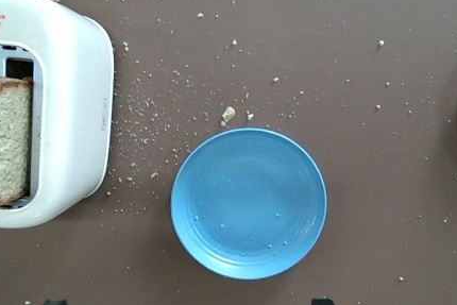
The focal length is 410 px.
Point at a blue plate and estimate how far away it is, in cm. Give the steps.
Location: (250, 192)
Edges: (171, 204), (326, 204)
Size in pixels = 326 − 171 = 155 px
Actual size ≈ 19.7 cm
Distance from the camera = focal length × actual size / size in pixels = 410 × 19.7 / 155 = 52.1 cm
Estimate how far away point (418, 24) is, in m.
0.513
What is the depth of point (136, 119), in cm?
53.2
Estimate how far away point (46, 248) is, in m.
0.557
